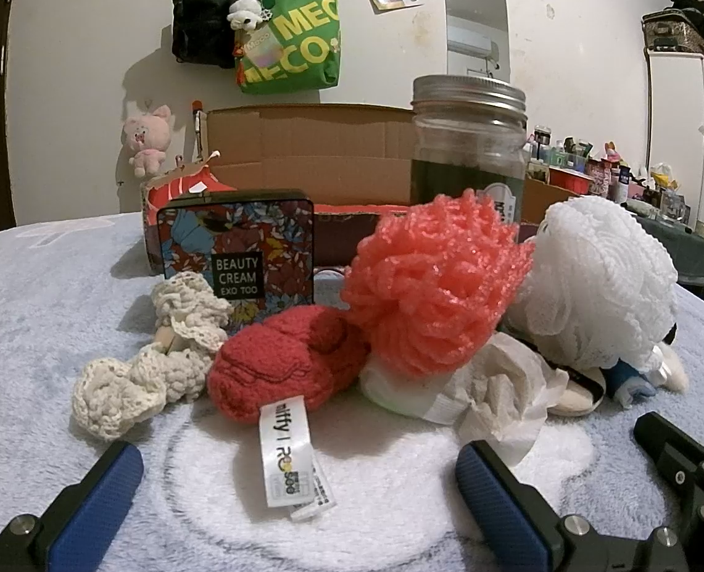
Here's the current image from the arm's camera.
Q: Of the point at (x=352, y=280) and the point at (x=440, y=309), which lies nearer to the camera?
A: the point at (x=440, y=309)
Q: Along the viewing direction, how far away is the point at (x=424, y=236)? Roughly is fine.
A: around 0.10 meters
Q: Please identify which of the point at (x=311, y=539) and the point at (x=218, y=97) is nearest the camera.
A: the point at (x=311, y=539)
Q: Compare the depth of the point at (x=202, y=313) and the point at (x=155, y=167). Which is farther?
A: the point at (x=155, y=167)
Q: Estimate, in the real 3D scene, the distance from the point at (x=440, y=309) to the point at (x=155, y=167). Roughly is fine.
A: around 1.29 meters
